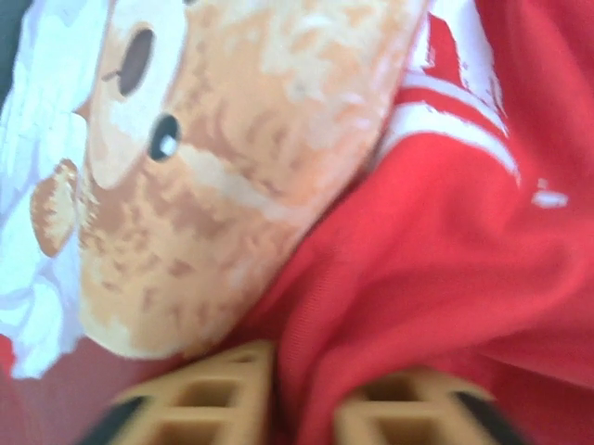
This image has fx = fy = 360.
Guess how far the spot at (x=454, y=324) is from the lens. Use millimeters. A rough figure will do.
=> 68 millimeters
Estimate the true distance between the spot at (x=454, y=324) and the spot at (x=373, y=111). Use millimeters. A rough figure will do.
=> 44 millimeters
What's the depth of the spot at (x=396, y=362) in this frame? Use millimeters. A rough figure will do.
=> 68 millimeters
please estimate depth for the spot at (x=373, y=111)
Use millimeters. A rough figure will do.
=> 72 millimeters
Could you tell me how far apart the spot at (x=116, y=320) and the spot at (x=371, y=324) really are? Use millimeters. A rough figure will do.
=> 52 millimeters
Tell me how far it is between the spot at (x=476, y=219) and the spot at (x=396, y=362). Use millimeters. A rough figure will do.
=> 35 millimeters
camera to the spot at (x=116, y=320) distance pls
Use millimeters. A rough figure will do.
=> 73 millimeters
